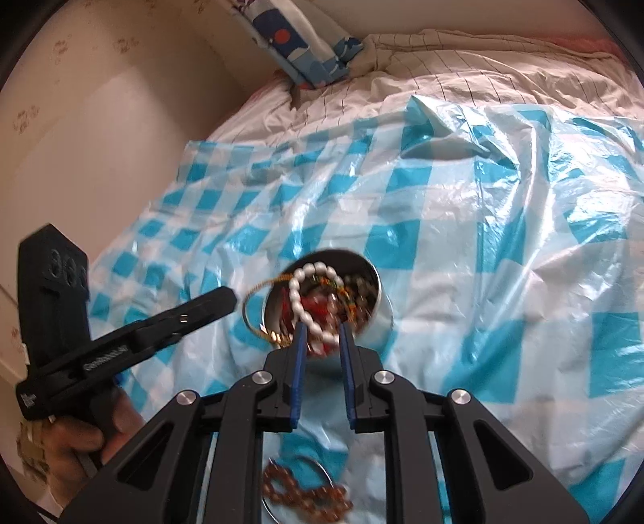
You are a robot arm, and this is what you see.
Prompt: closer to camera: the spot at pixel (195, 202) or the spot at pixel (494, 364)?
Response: spot at pixel (494, 364)

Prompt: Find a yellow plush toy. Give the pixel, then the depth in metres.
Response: not found

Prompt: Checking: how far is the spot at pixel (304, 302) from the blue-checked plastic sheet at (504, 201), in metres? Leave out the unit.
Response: 0.210

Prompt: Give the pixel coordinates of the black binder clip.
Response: black binder clip not found

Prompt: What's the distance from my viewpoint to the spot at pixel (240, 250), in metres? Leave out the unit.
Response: 0.344

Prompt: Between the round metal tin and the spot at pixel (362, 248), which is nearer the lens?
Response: round metal tin

